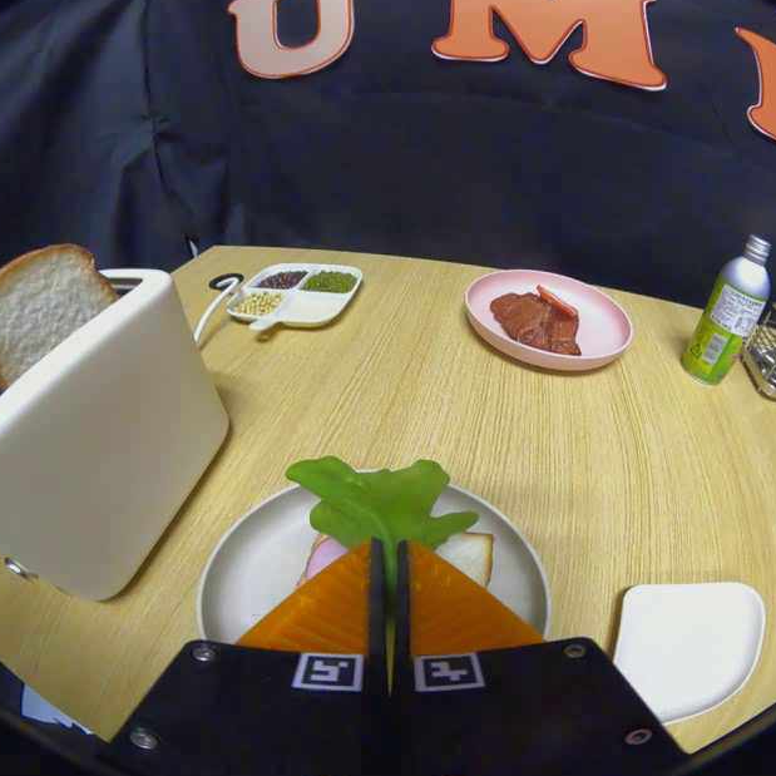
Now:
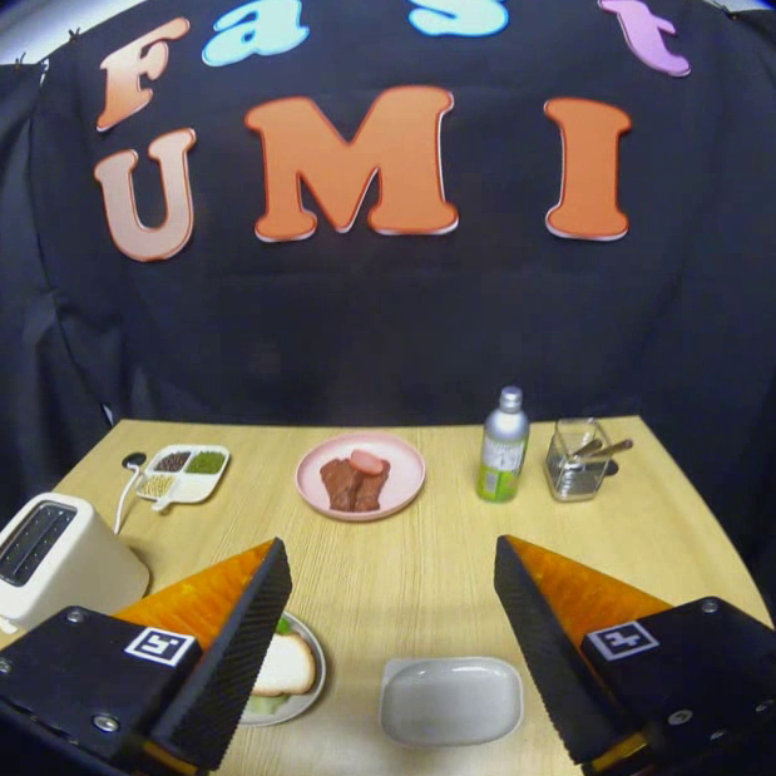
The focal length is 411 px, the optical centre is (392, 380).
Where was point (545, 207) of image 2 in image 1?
[747, 104]
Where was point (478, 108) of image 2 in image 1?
[677, 10]
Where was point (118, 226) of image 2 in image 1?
[250, 49]
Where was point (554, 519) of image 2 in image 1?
[763, 416]
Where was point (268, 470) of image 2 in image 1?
[415, 300]
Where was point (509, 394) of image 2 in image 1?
[758, 241]
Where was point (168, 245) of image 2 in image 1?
[313, 61]
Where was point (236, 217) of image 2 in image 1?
[409, 35]
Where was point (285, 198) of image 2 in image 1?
[473, 25]
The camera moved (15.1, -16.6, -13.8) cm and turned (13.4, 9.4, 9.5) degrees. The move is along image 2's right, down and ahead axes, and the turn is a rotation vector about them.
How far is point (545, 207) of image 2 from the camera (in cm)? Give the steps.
Match in image 1: (747, 104)
Lens distortion: too large to triangulate
Depth by eye ≈ 61.5 cm
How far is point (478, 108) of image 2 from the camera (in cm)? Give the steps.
Match in image 1: (677, 10)
Lens distortion: too large to triangulate
Depth by eye ≈ 53.7 cm
